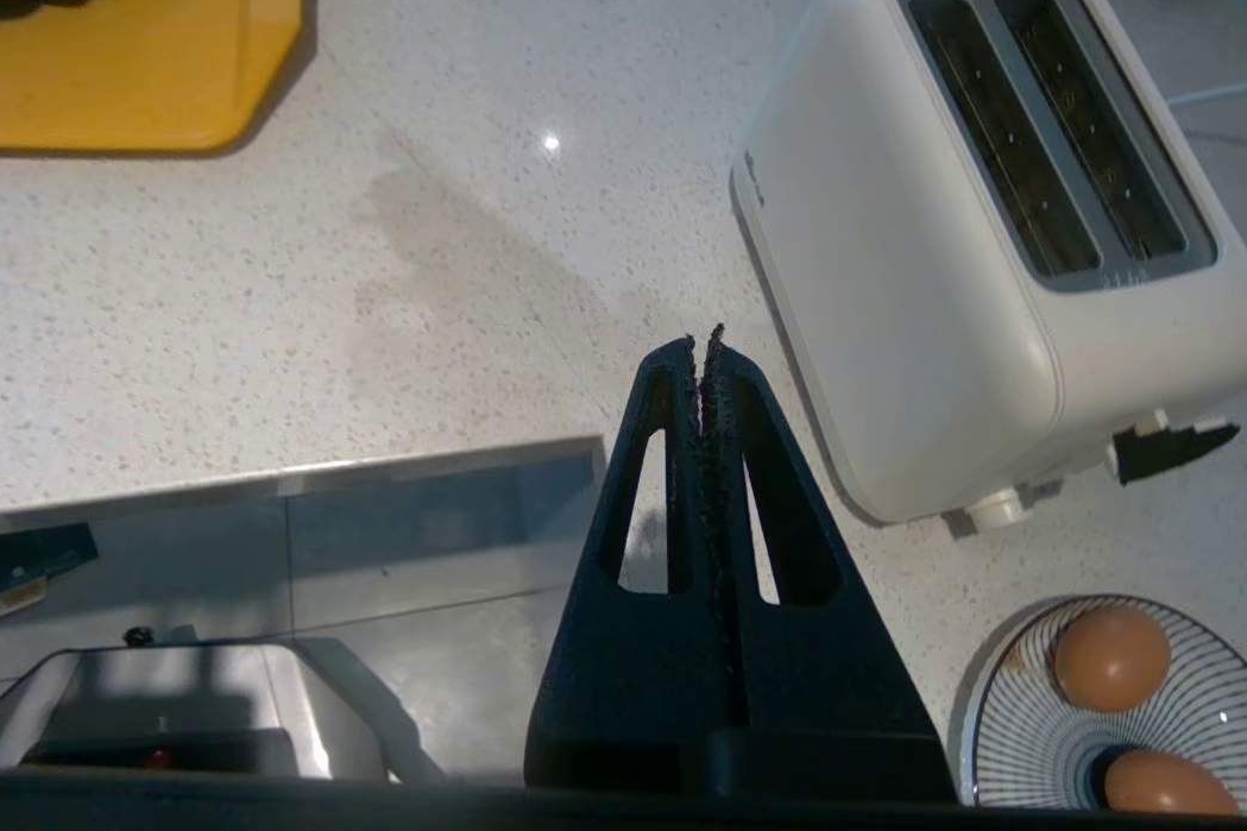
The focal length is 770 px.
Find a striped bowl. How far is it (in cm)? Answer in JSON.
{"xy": [1039, 749], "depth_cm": 37.3}
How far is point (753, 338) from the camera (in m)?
0.430
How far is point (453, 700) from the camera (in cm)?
109.3
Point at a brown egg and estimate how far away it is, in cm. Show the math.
Location: (1113, 644)
Edges: (1111, 606), (1111, 712)
Span in the image = 712 - 606 = 106 px
True span ~ 4.9 cm
Distance = focal length * true span / span in the image = 770 * 4.9 / 106 = 35.6 cm
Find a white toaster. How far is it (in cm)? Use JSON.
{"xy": [1024, 300], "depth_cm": 26.4}
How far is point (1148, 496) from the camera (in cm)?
44.3
